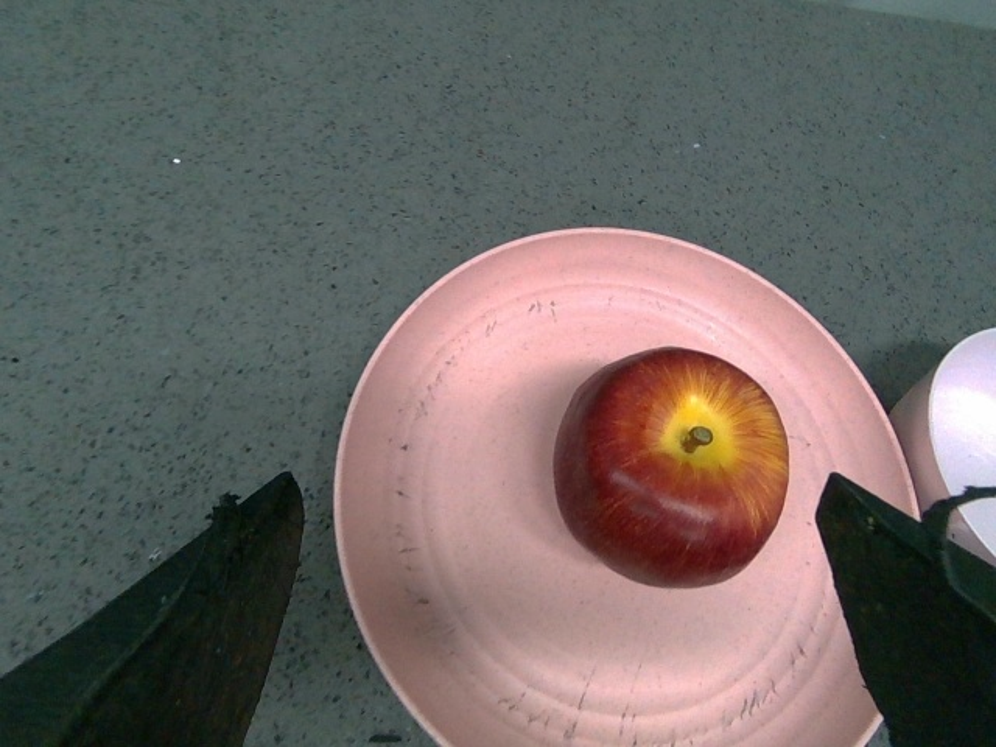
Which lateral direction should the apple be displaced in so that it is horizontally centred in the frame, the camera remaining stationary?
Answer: left
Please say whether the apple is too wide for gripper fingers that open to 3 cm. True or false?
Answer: true
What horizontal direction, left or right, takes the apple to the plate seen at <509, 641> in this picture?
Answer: left
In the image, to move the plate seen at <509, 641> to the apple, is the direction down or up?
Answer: up
